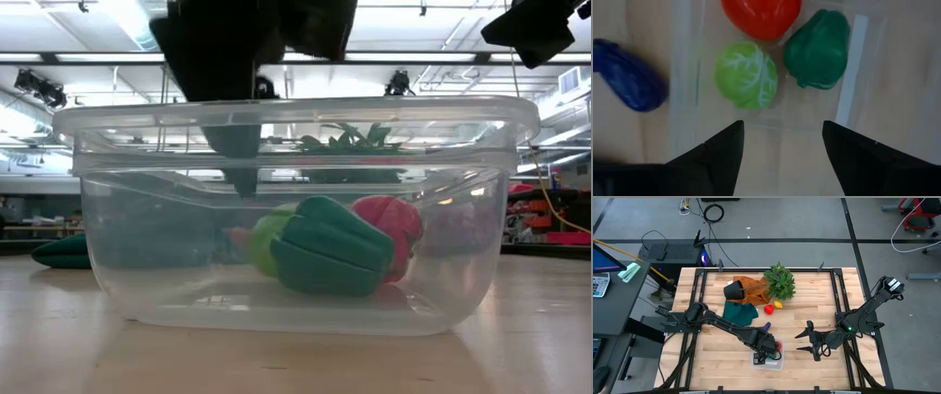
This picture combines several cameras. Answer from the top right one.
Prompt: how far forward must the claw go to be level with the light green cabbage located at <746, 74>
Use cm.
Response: 1.1 centimeters.

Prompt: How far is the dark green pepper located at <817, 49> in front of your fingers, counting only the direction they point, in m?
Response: 0.016 meters in the pointing direction.

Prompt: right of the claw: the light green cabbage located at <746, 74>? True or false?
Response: false

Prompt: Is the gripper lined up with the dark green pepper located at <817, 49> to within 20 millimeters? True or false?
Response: false

